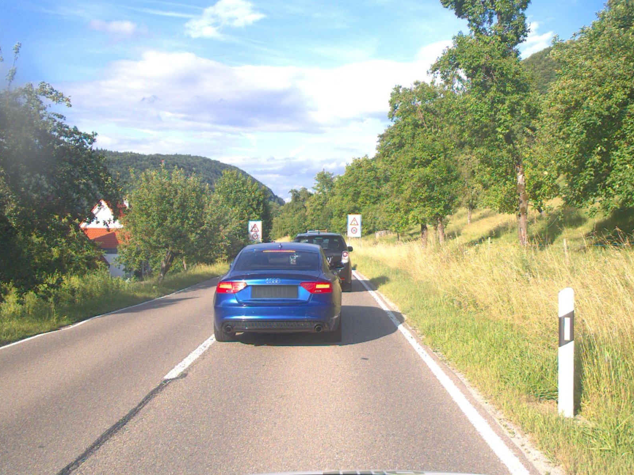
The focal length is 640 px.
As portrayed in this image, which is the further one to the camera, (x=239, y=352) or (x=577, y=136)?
(x=577, y=136)

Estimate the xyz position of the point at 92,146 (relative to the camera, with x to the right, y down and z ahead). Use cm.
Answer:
(-642, -250, 1857)

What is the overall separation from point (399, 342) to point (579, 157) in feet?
25.5

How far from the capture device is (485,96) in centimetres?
1864

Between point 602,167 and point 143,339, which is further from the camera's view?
point 602,167

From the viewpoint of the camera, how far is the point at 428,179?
105 ft

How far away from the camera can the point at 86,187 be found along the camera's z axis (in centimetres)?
2011

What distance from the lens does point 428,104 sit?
105ft

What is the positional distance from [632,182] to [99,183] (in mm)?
14368

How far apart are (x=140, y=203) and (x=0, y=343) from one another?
28.2m

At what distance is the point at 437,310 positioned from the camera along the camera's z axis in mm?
11649

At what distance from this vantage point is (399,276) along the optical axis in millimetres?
20919

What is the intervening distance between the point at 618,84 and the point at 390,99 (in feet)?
71.7

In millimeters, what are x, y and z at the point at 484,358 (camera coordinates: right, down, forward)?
(1907, 1319, 7250)

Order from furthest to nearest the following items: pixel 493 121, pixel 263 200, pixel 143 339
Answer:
pixel 263 200
pixel 493 121
pixel 143 339

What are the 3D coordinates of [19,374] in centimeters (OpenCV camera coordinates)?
(-336, 147, 736)

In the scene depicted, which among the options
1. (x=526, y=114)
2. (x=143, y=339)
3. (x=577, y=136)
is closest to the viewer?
(x=143, y=339)

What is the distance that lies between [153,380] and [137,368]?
71 cm

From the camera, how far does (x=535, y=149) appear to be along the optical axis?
3007cm

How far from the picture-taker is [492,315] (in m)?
9.95

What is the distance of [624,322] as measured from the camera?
21.7ft

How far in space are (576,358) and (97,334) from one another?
294 inches

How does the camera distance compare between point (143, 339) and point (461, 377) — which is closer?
point (461, 377)
